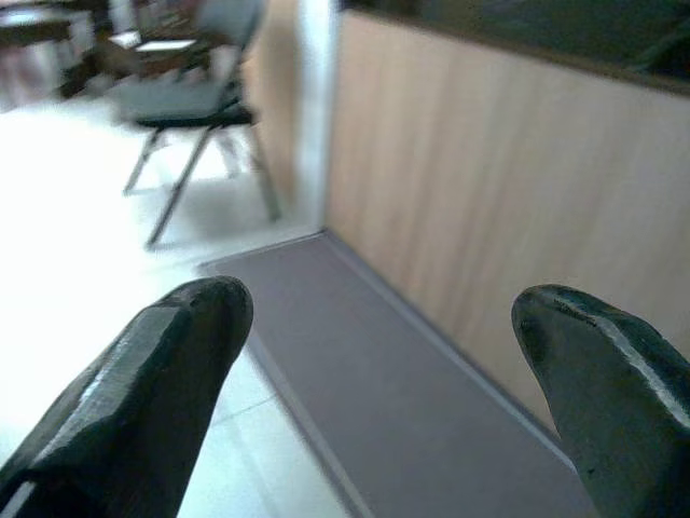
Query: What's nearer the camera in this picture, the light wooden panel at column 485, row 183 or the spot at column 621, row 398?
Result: The spot at column 621, row 398.
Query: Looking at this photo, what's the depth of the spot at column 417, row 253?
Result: 44.4 in.
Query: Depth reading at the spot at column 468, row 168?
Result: 36.1 in.
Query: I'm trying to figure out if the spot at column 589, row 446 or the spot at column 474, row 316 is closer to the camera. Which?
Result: The spot at column 589, row 446.
